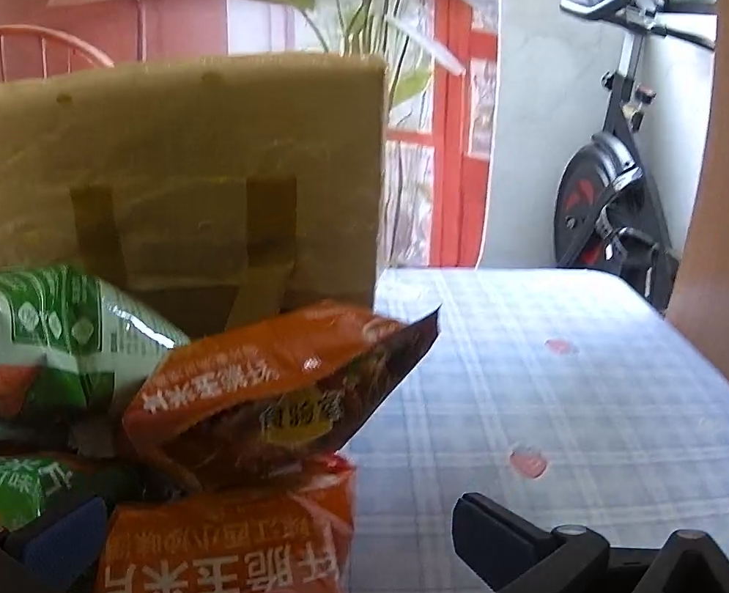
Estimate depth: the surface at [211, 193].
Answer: 30.2 centimetres
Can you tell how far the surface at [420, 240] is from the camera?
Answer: 80.6 centimetres
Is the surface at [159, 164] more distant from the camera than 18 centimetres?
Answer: yes
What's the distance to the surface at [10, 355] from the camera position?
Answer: 18.0 centimetres
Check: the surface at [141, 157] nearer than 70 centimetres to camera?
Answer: yes
